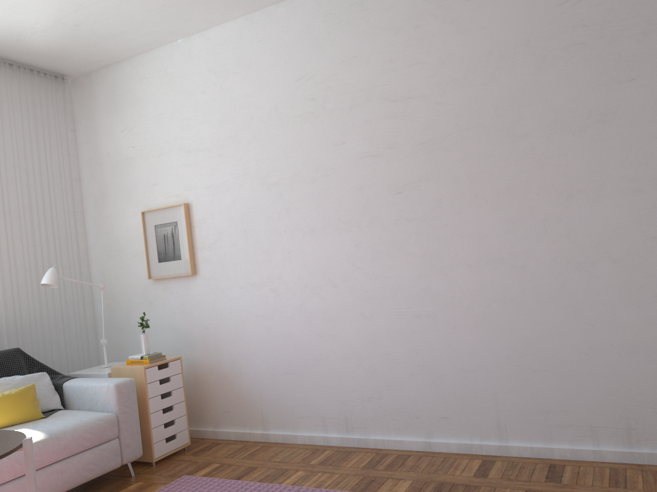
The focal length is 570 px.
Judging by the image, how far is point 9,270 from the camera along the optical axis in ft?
13.0

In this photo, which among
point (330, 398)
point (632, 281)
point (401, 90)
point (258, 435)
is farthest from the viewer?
point (258, 435)

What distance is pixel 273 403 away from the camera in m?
3.88

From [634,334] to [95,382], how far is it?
10.0 feet

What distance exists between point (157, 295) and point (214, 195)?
36.6 inches

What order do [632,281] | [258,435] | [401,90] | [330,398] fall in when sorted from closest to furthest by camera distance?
[632,281] < [401,90] < [330,398] < [258,435]

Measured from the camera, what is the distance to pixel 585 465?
2.90 metres

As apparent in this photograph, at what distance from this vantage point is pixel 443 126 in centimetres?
326

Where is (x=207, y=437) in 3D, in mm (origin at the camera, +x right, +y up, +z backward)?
(-879, -1320, -4136)

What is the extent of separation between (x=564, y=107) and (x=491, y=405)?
5.45ft

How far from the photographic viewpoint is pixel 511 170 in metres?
3.09

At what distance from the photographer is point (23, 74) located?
4215mm

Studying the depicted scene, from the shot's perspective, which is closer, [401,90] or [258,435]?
[401,90]

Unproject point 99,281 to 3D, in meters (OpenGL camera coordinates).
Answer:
(-1.87, -0.21, -4.63)

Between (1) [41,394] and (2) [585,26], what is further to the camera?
(1) [41,394]

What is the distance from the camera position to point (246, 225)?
3.92 metres

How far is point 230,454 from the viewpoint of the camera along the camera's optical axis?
3.71 m

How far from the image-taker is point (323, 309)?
12.0 ft

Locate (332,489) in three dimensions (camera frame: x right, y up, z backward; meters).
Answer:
(0.02, -1.21, -2.96)

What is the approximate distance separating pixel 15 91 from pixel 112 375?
2.21 meters

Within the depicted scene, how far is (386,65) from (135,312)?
2658 millimetres

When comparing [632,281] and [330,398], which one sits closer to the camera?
[632,281]

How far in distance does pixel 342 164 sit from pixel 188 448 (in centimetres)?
221
